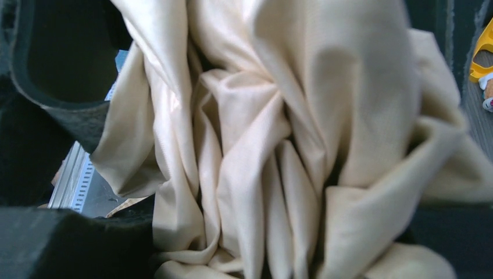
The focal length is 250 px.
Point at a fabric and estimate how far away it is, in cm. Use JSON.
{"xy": [292, 145], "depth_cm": 6.2}
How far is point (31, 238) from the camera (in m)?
0.032
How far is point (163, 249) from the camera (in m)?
0.069
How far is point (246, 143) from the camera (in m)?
0.060
